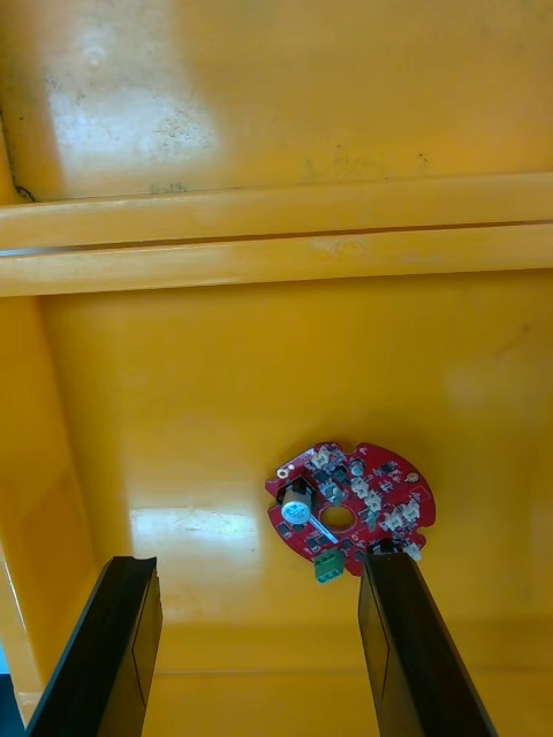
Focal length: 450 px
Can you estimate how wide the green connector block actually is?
1.9 cm

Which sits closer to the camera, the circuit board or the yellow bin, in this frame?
The yellow bin

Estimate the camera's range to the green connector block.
26.0 cm

